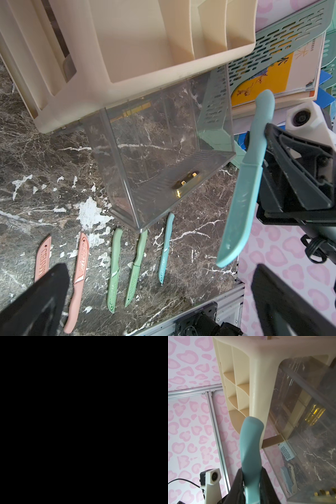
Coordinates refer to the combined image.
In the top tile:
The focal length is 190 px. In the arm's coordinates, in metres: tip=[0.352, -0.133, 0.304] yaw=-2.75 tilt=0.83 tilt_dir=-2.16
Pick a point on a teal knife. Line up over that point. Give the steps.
Teal knife: at (245, 186)
Spot straight below the gripper: (42, 194)
Offset right in the image ≈ 0.090 m
Offset up in the image ≈ 0.033 m
Image right, in the arm's axes = (cos(yaw), sin(yaw)) = (cos(-2.75), sin(-2.75)) = (-0.924, -0.382)
Image up, in the arm's axes = (-sin(yaw), cos(yaw)) = (0.382, -0.924)
Move = offset right × image right + offset up × image up = 0.090 × (-0.924, -0.382) + 0.033 × (0.382, -0.924) = (-0.071, -0.065) m
Goal = tip + move = (0.352, -0.133) + (-0.071, -0.065) = (0.281, -0.198) m
Length of the move = √((-0.071)² + (-0.065)²) = 0.096 m
Lined up to begin with (within 0.02 m)? 0.096 ≥ 0.02, so no
